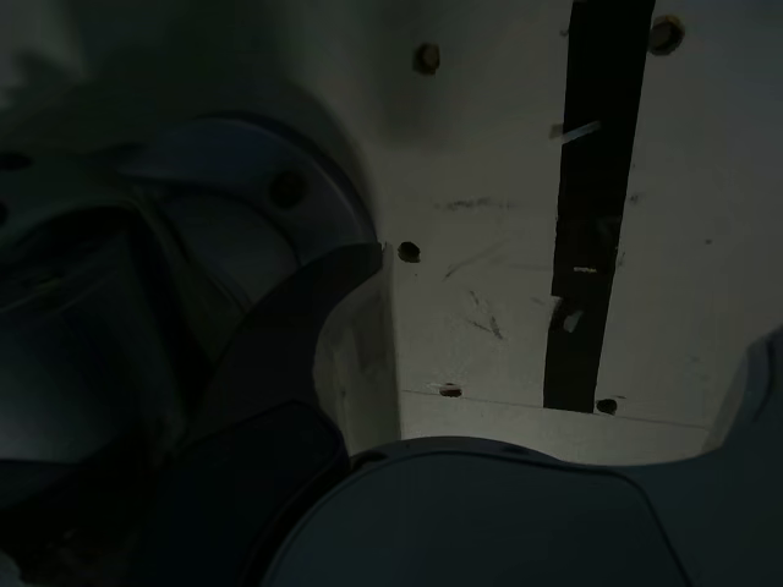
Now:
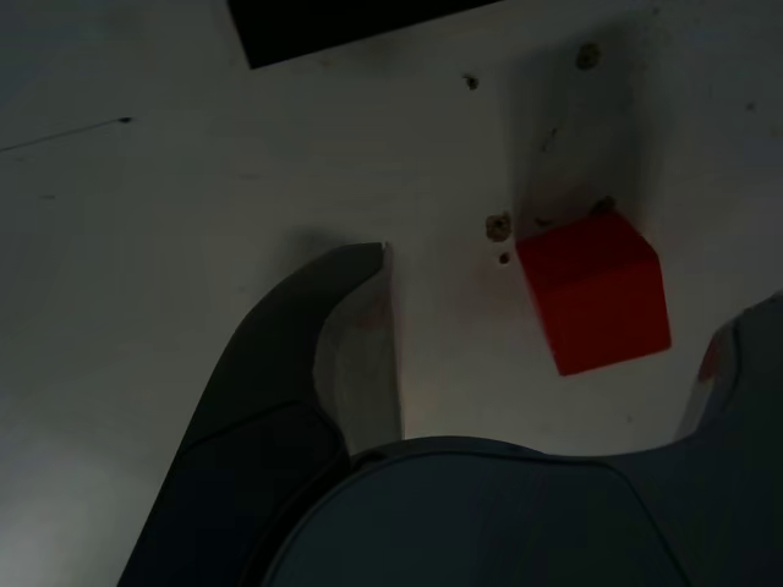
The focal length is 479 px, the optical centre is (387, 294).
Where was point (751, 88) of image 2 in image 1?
out of view
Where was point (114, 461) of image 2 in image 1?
out of view
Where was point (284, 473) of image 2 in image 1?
on the gripper
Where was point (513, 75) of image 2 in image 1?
out of view
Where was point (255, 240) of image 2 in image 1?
out of view
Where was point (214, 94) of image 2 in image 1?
out of view
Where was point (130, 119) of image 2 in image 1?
out of view
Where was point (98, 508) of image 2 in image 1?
out of view
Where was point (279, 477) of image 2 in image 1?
on the gripper
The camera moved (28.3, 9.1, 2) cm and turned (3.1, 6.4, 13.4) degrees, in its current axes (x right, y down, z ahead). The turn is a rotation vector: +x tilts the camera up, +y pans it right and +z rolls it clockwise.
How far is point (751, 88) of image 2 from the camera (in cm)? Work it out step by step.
In image 1: out of view, so can't triangulate
Depth by eye ≈ 15.6 cm
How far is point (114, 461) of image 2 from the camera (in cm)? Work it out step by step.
In image 1: out of view, so can't triangulate
Depth by eye ≈ 27.7 cm
